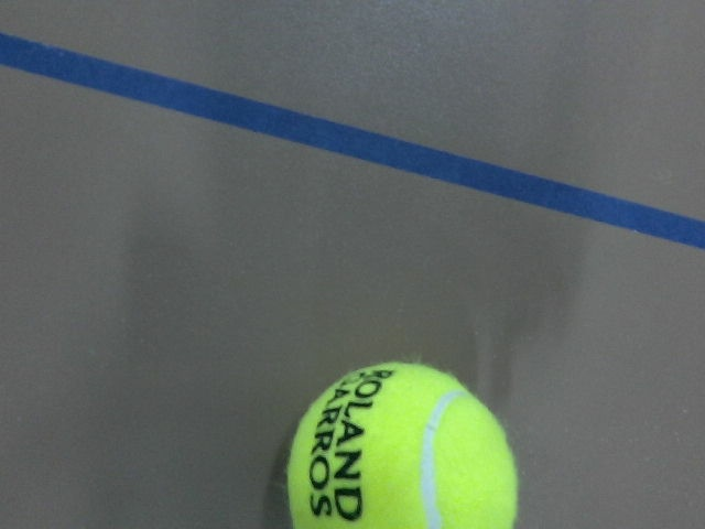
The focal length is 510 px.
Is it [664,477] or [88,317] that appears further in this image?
[664,477]

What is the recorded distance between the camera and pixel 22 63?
0.168m

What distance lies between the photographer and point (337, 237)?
0.598 ft

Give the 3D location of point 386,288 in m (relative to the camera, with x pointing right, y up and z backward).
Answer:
(0.012, -0.009, -0.186)

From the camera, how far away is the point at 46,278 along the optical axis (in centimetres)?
17.5

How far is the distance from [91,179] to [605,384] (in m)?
0.203

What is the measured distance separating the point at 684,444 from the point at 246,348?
0.178 m

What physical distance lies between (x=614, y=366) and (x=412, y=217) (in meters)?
0.099

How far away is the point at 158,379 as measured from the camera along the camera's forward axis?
182mm

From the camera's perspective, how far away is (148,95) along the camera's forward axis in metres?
0.172

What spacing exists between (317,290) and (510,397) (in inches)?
3.33

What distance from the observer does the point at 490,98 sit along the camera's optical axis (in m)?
0.182

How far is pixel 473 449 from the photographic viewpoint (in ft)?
0.439

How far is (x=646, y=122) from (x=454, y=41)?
7.8cm

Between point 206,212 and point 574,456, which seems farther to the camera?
point 574,456

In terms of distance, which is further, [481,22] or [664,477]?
[664,477]

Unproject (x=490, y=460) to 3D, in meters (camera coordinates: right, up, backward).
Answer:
(0.037, -0.053, -0.136)

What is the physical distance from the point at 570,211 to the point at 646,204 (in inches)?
1.18

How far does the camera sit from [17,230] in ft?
0.566

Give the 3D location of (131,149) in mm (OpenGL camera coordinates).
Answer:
(-75, 39, -173)

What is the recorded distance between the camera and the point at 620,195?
0.190m
